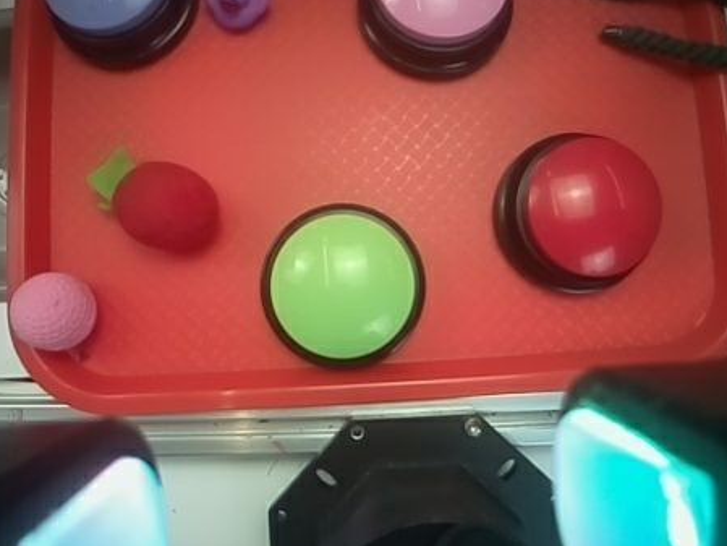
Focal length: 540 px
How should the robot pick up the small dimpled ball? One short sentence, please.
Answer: Close the fingers gently around its middle so it doesn't roll away.
What's the range from the camera to the tray at [363, 127] (millimeters)?
Answer: 308
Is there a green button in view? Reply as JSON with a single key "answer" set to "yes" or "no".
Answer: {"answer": "yes"}
What's the straight distance from the tray at [363, 127] over to the spot at pixel [211, 423] (millimeters)?
Answer: 189
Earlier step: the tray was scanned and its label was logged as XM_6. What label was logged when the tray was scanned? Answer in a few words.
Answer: The label was XM_6.
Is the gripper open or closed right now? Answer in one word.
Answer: Open
i need the depth for the spot at [237, 0]
Give it in millimeters.
Answer: 296
